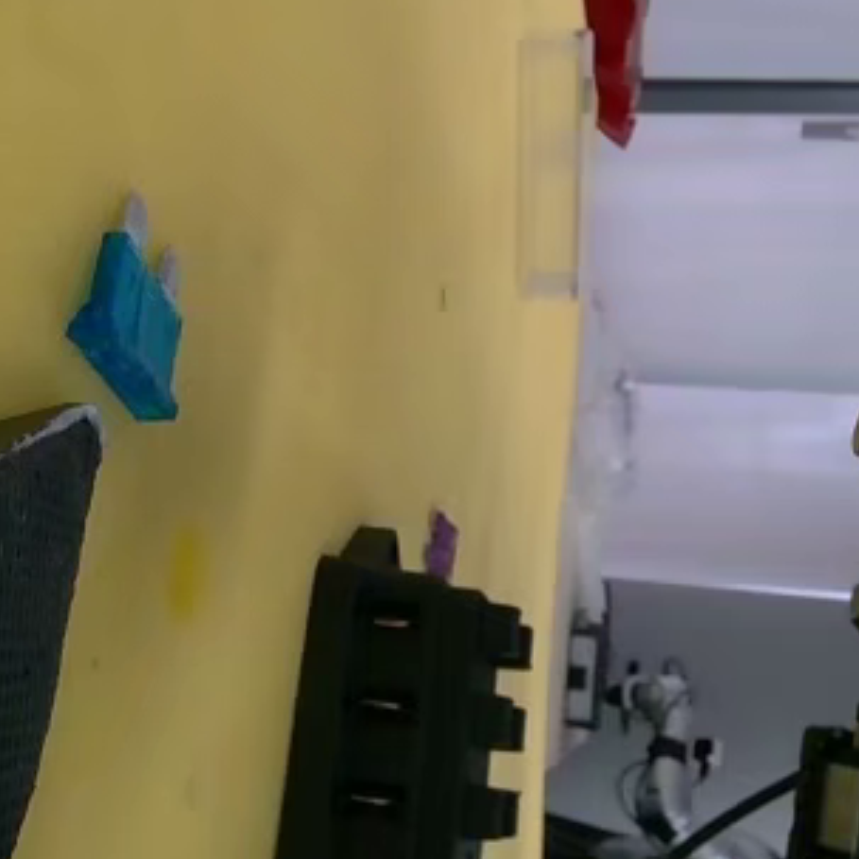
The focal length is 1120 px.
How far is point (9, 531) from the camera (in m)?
0.079
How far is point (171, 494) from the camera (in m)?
0.135
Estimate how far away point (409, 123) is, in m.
0.252
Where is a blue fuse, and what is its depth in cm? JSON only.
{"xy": [126, 327], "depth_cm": 11.5}
